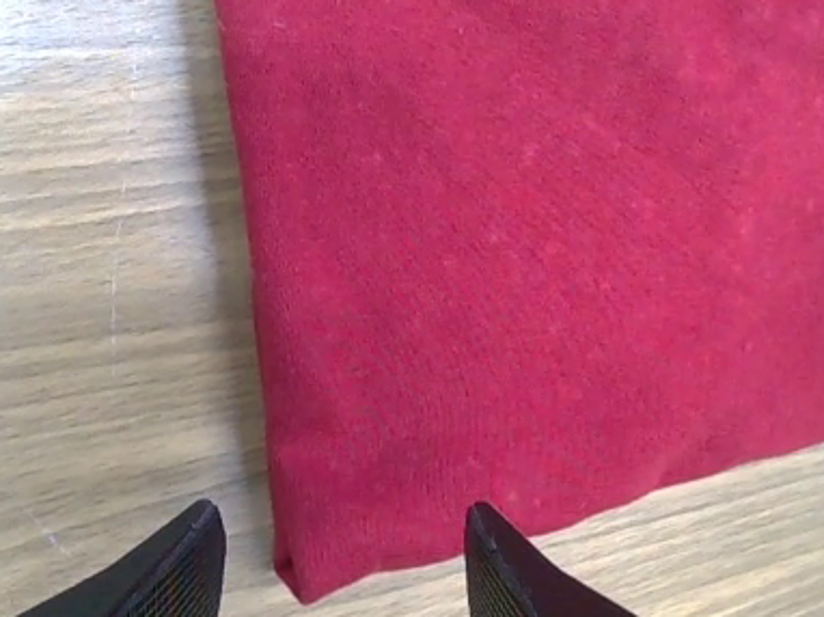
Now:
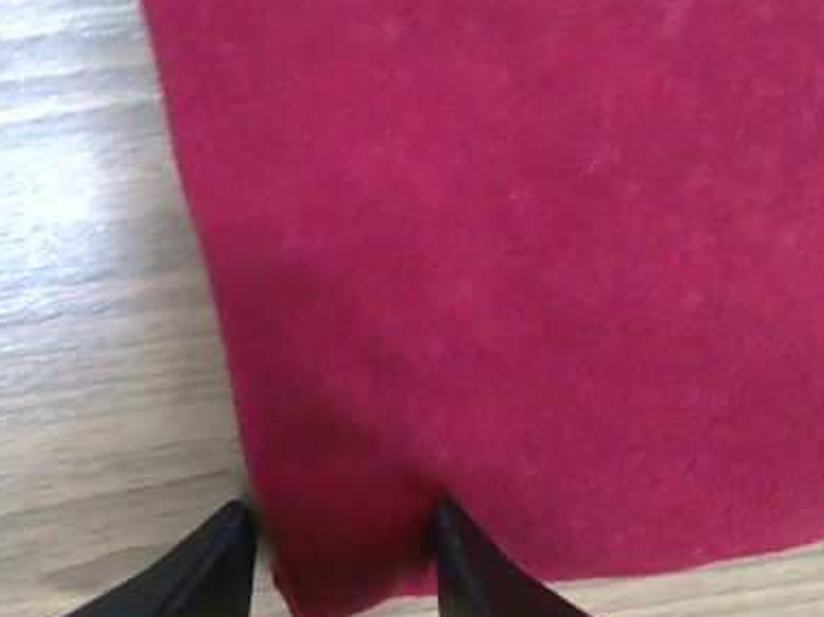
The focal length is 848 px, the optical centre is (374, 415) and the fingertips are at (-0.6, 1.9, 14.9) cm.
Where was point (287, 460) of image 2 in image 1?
[293, 460]
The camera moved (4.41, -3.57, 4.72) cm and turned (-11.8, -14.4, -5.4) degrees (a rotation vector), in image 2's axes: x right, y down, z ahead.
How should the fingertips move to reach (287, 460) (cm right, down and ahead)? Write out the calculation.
Match in image 1: (293, 460)
Lens distortion: small
Corrected for the turn = (293, 460) rotated by (11.8, 14.4, 5.4) degrees = (513, 286)
Shift in x = 513 − 287 = 226 px
Pixels from centre = 513 − 374 = 139 px
Depth = (focal length × move right − pixels from centre × move ahead) / shift = (848 × 4.41 − 139 × 4.72) / 226 = (3739.68 − 656.08) / 226 = 3083.6 / 226 = 13.6 cm
Right of the camera = (x − centre x) × depth / focal length = (287 − 374) × 13.6 / 848 = -1.4 cm
Down from the camera = (y − centre y) × depth / focal length = (460 − 415) × 13.6 / 848 = 0.7 cm
Offset = (right, down, depth) − fingertips = (-1.4, 0.7, 13.6) − (-0.6, 1.9, 14.9) = (-0.8, -1.2, -1.3) cm
Between the fingers? maybe
